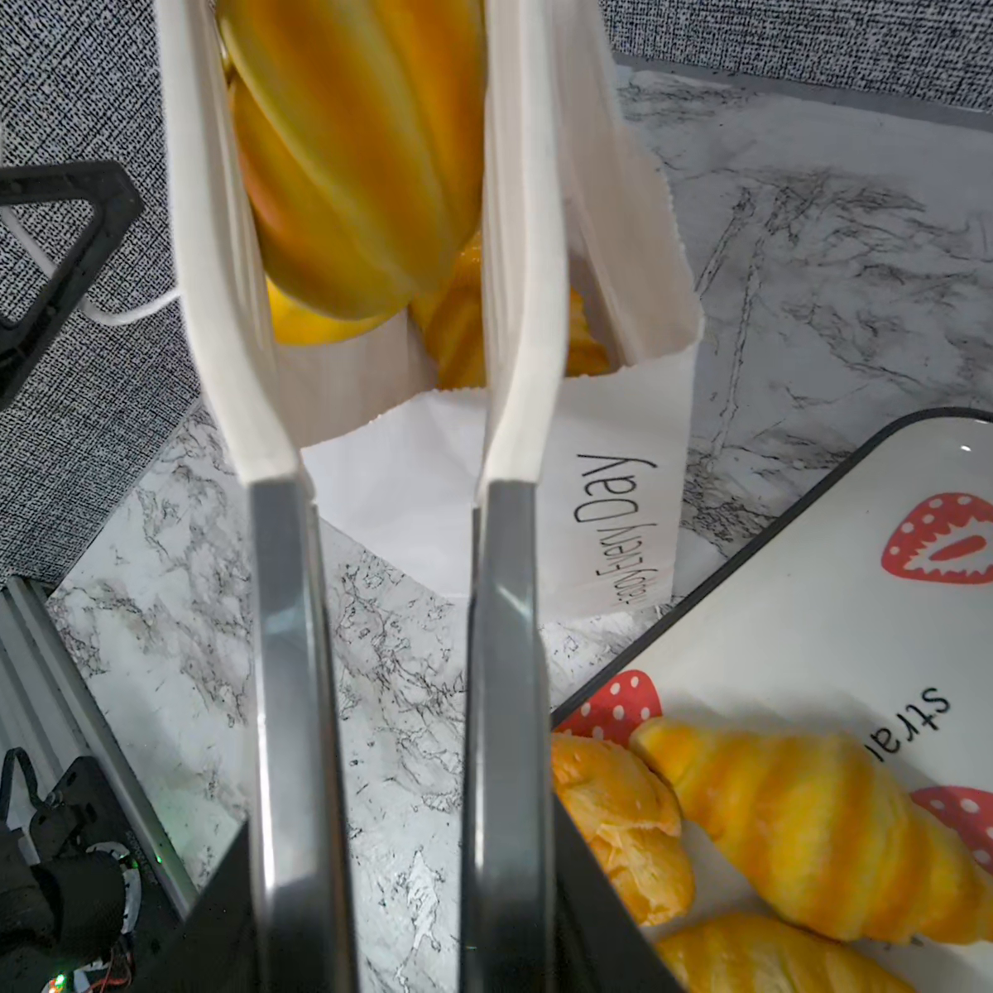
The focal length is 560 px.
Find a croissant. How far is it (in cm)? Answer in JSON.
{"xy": [838, 850], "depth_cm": 23.6}
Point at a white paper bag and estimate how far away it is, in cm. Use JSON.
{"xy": [601, 549], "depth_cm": 21.0}
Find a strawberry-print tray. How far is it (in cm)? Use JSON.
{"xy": [976, 611], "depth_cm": 28.1}
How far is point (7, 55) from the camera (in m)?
0.396
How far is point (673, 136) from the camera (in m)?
0.457
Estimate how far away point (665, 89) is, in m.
0.475
